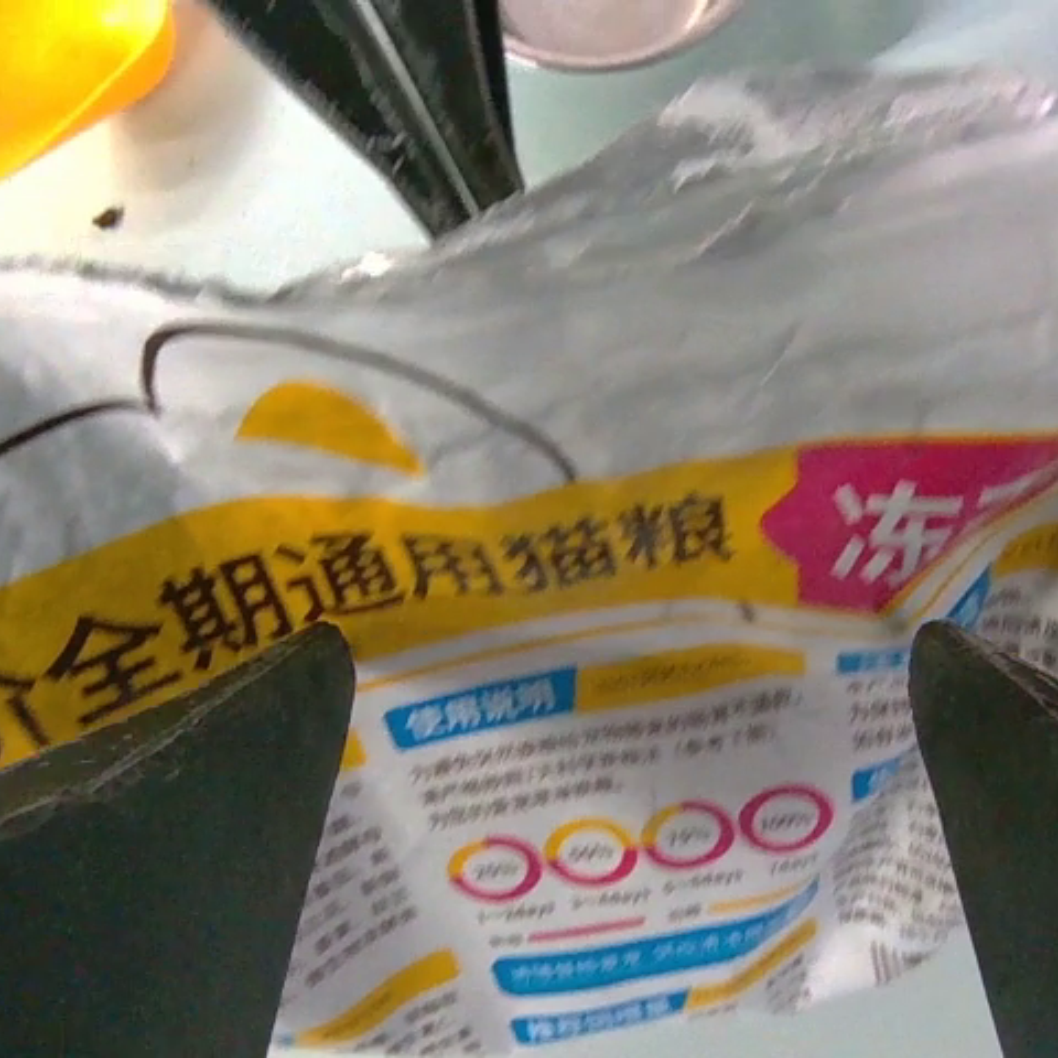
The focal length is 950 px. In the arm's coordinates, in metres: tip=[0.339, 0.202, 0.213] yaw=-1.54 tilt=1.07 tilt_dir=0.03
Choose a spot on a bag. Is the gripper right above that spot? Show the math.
Bag: at (1021, 358)
Spot straight below the gripper: (625, 644)
Offset right in the image ≈ 0.050 m
Offset up in the image ≈ 0.032 m
Image right, in the arm's axes = (cos(yaw), sin(yaw)) = (cos(-1.54), sin(-1.54)) = (0.031, -1.000)
Image up, in the arm's axes = (-sin(yaw), cos(yaw)) = (1.000, 0.031)
Move = offset right × image right + offset up × image up = 0.050 × (0.031, -1.000) + 0.032 × (1.000, 0.031) = (0.034, -0.049) m
Goal = tip + move = (0.339, 0.202) + (0.034, -0.049) = (0.373, 0.153) m
Length of the move = √(0.034² + (-0.049)²) = 0.060 m
Lined up (within 0.02 m)? 0.060 ≥ 0.02, so no
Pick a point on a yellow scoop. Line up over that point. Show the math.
Yellow scoop: at (27, 67)
Spot straight below the gripper: (625, 644)
Offset right in the image ≈ -0.226 m
Offset up in the image ≈ 0.230 m
Image right, in the arm's axes = (cos(yaw), sin(yaw)) = (cos(-1.54), sin(-1.54)) = (0.031, -1.000)
Image up, in the arm's axes = (-sin(yaw), cos(yaw)) = (1.000, 0.031)
Move = offset right × image right + offset up × image up = -0.226 × (0.031, -1.000) + 0.230 × (1.000, 0.031) = (0.223, 0.233) m
Goal = tip + move = (0.339, 0.202) + (0.223, 0.233) = (0.562, 0.435) m
Length of the move = √(0.223² + 0.233²) = 0.323 m
Lined up before the move (within 0.02 m)? 0.323 ≥ 0.02, so no
